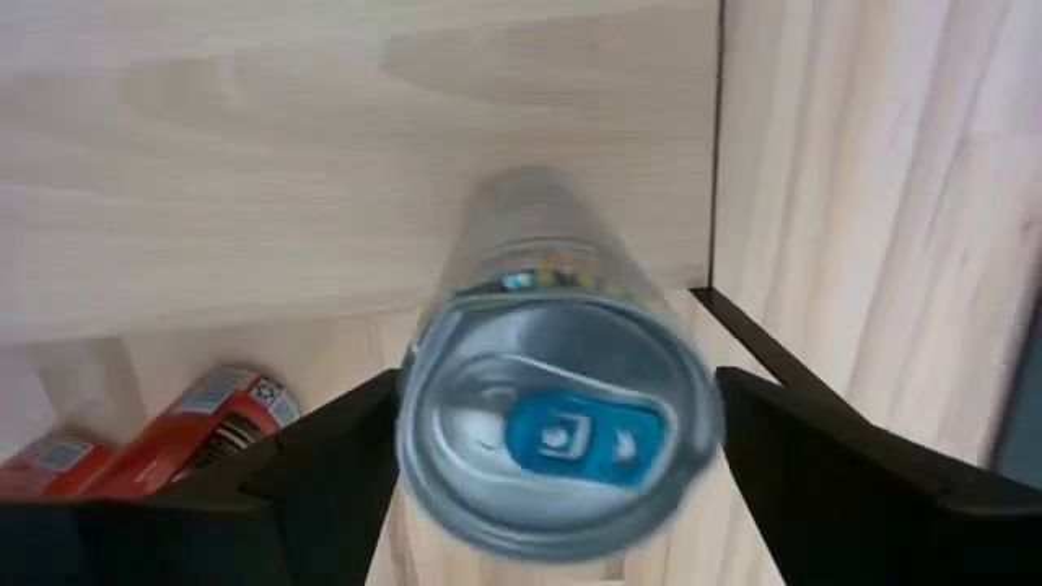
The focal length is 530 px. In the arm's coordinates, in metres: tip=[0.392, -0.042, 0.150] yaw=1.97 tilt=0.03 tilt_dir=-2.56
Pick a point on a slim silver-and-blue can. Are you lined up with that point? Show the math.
Slim silver-and-blue can: at (554, 432)
Going straight down, the gripper lands at: (568, 385)
Gap right in the image ≈ -0.004 m
Gap up in the image ≈ 0.002 m
Image right, in the arm's axes = (cos(yaw), sin(yaw)) = (cos(1.97), sin(1.97)) = (-0.389, 0.921)
Image up, in the arm's axes = (-sin(yaw), cos(yaw)) = (-0.921, -0.389)
Move = gap right * image right + gap up * image up = -0.004 * (-0.389, 0.921) + 0.002 * (-0.921, -0.389) = (0.000, -0.004) m
New position = tip + move = (0.392, -0.042) + (0.000, -0.004) = (0.392, -0.046) m
Distance to move = sqrt(0.000^2 + (-0.004)^2) = 0.004 m
Lined up (within 0.02 m)? 0.004 < 0.02, so yes
